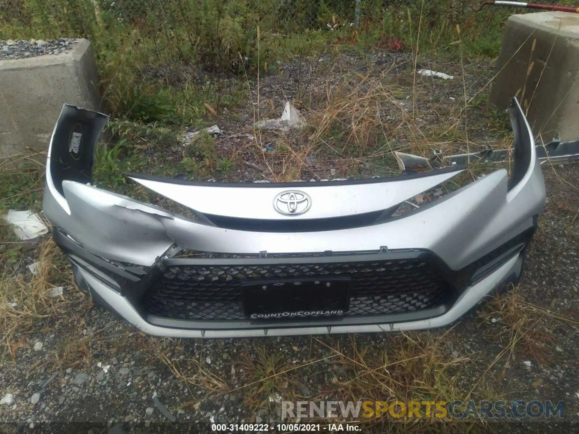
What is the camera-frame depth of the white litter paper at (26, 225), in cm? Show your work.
Edges: (4, 216), (48, 231)
Physical span across the line of sight ≈ 29.3 cm
Span in pixels = √((48 − 4)² + (231 − 216)²) = 46 px
Focal length ≈ 370 px
Depth = focal length × physical span ÷ span in pixels = 370 × 29.3 ÷ 46 = 235.7 cm
